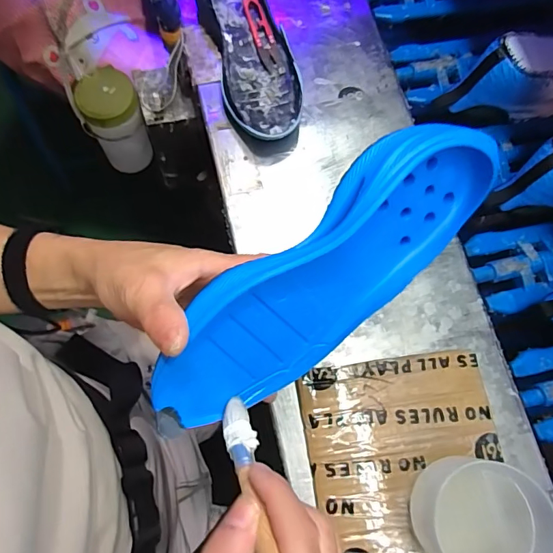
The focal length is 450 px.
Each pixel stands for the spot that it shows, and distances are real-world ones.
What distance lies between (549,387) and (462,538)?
0.199m

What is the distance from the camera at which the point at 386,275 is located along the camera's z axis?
30.9cm

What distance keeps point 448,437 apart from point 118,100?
54.5 cm

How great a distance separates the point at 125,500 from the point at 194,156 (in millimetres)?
468

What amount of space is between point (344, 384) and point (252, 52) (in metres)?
0.396

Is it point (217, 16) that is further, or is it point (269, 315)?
point (217, 16)

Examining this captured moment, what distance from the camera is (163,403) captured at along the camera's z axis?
0.282 m

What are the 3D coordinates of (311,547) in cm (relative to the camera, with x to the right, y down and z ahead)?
(1.6, 12.7, 21.0)

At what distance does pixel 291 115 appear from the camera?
51.4 cm

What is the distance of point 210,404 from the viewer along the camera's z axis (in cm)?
30.2

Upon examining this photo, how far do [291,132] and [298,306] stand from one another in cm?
26.7

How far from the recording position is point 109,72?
58.3 centimetres

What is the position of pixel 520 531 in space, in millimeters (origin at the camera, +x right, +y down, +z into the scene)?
(194, 203, 358)

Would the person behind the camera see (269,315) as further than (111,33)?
No

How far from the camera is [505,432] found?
1.410 ft

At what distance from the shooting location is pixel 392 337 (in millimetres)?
452

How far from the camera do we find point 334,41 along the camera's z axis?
56.8 cm

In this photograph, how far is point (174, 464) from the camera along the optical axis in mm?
519

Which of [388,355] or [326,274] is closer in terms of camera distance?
[326,274]

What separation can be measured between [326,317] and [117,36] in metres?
0.675

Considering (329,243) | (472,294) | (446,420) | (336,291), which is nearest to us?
(329,243)

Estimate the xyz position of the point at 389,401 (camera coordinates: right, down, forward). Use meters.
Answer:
(0.106, 0.117, 0.423)

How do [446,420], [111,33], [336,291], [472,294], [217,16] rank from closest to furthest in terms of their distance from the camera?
[336,291] → [446,420] → [472,294] → [217,16] → [111,33]
